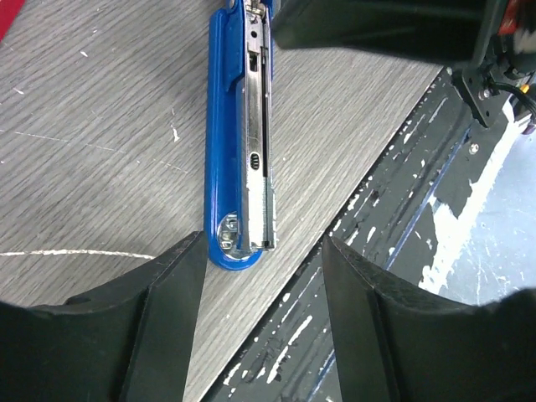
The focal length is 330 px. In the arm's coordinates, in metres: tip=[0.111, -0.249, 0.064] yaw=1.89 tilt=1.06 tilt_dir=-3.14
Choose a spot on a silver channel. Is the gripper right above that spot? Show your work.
Silver channel: pixel (257, 222)
Spot straight below the gripper: (240, 238)
Error right in the image ≈ 0.007 m
Error up in the image ≈ 0.009 m
Image right, in the arm's axes = (cos(yaw), sin(yaw)) = (cos(1.89), sin(1.89)) = (-0.314, 0.949)
Image up, in the arm's axes = (-sin(yaw), cos(yaw)) = (-0.949, -0.314)
Move = error right * image right + error up * image up = 0.007 * (-0.314, 0.949) + 0.009 * (-0.949, -0.314) = (-0.011, 0.004) m
Goal = tip + move = (0.111, -0.249) + (-0.011, 0.004) = (0.100, -0.245) m
Distance to move = sqrt((-0.011)^2 + 0.004^2) = 0.012 m
Lined up (within 0.02 m)? 0.012 < 0.02, so yes
